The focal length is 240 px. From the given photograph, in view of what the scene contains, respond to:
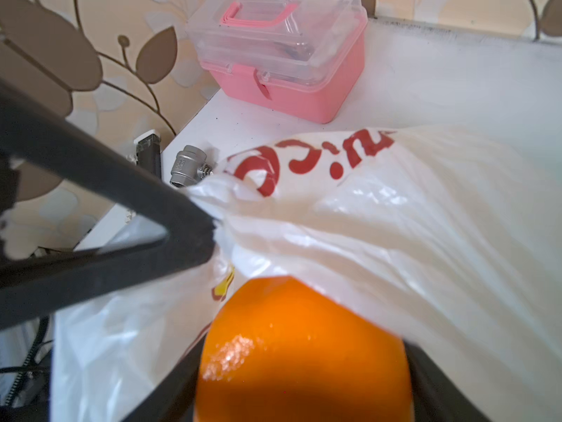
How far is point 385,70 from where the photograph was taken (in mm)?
375

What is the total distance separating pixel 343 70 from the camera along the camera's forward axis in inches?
13.35

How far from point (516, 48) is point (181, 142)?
1.864 feet

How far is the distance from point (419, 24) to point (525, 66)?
17.6 cm

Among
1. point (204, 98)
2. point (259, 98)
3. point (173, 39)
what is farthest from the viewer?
point (204, 98)

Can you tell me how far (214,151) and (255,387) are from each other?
399 millimetres

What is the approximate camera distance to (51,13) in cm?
37.1

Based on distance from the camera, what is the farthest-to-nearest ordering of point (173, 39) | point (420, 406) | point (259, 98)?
point (173, 39) → point (259, 98) → point (420, 406)

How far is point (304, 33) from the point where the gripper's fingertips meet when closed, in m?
0.344

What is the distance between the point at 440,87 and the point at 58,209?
694mm

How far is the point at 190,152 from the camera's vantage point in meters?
0.396

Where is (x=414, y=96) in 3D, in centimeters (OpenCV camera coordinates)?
(20.1, -16.0, 33.4)

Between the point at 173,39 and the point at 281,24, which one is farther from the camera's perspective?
the point at 173,39

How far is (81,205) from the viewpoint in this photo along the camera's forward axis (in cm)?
51.1

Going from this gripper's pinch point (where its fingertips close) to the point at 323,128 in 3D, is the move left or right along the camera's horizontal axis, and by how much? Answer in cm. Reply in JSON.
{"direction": "right", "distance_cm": 5.9}

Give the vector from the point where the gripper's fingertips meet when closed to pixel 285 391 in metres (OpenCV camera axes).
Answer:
(-0.008, 0.004, -0.020)

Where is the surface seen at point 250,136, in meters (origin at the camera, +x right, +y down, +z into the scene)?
(-0.051, -0.121, 0.414)

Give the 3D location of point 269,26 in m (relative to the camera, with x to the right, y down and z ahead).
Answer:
(-0.014, -0.230, 0.315)

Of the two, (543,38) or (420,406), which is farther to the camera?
(543,38)

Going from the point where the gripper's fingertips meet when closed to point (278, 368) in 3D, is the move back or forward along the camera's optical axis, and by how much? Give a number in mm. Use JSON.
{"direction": "back", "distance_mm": 18}

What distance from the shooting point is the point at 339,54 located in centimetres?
31.5

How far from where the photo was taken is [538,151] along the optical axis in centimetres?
24.5

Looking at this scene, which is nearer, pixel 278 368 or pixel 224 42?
pixel 278 368

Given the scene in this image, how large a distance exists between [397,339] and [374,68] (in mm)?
422

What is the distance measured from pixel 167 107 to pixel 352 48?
0.397 meters

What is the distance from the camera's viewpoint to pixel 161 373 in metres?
0.076

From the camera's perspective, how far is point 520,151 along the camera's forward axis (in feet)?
0.830
